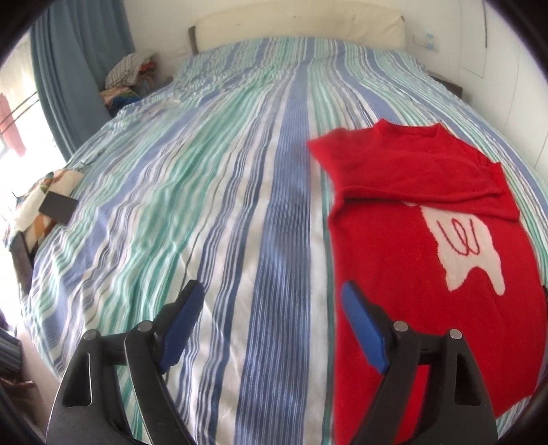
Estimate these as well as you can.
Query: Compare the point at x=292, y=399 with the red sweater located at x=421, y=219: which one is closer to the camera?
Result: The point at x=292, y=399.
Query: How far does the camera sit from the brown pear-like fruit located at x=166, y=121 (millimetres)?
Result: Not in frame.
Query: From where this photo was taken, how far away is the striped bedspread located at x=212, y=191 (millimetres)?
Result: 276mm.
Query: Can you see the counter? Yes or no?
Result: No.
